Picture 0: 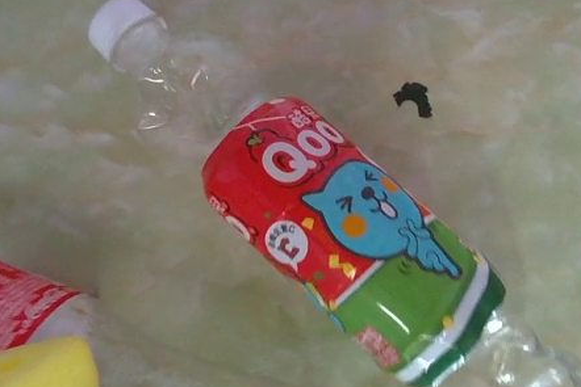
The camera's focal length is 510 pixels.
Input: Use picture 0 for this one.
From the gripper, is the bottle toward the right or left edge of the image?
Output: right
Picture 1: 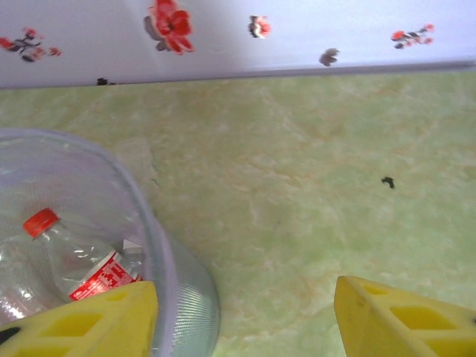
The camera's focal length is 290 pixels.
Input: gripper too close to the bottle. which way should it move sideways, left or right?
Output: right
